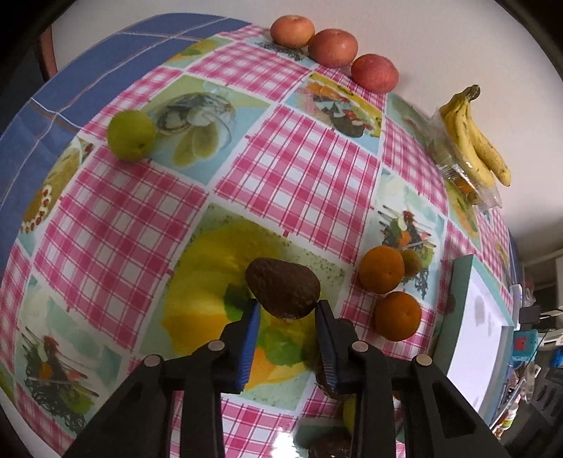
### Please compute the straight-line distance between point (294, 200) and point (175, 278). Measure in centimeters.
Around 10.2 cm.

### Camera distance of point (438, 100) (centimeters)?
About 26.8 cm.

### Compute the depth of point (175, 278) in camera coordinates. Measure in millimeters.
That's 123 mm.

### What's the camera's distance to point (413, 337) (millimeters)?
About 169 mm.

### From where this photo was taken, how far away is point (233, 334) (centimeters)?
Maybe 8.6 cm.

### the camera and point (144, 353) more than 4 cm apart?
Yes

